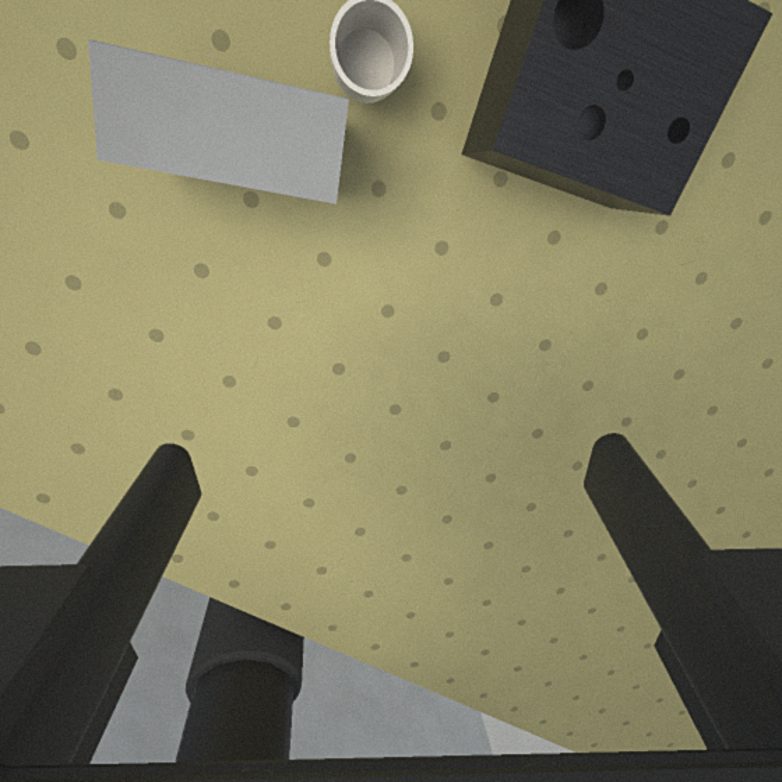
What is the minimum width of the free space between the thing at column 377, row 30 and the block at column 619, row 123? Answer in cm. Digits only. 4.0
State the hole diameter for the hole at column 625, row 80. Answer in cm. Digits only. 0.7
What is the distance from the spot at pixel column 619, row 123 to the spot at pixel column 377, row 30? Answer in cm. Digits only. 11.3
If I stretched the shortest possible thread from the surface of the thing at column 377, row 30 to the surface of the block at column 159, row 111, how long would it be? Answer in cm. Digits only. 0.8
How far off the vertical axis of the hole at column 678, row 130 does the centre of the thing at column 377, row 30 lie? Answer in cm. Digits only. 13.3
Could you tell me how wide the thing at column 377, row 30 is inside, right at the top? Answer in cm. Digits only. 2.9
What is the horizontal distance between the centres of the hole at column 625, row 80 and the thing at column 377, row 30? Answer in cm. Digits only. 10.2
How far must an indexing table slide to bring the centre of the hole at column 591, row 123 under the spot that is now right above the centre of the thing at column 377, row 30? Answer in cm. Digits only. 9.3
